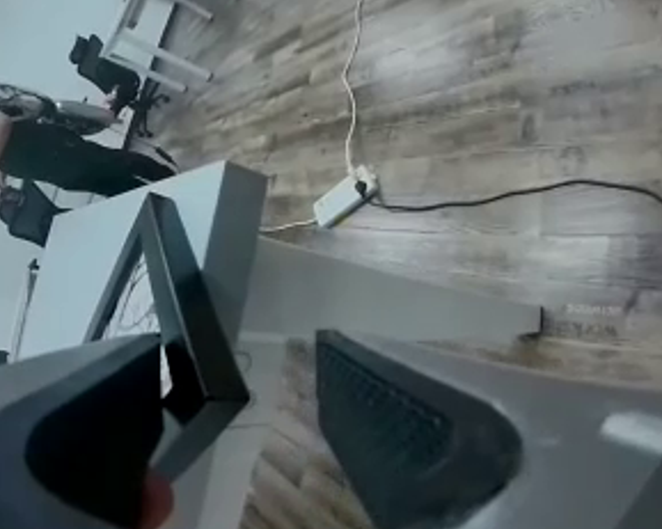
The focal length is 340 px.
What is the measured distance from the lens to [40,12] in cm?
211.3

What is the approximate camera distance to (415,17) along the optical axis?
97.7 cm

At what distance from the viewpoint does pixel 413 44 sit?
3.243 ft

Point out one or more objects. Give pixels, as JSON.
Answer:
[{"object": "table", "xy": [418, 310]}]

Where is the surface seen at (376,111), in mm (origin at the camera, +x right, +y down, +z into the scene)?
(169, -493, 1081)

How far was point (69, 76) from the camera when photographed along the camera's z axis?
2560 mm

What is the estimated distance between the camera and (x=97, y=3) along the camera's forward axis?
2542 millimetres

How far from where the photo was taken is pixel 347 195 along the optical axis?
1.12 metres

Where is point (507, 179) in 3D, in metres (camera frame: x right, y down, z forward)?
(0.438, -0.185, 0.829)

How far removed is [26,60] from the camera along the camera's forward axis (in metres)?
2.18

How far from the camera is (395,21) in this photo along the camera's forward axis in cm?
102.3
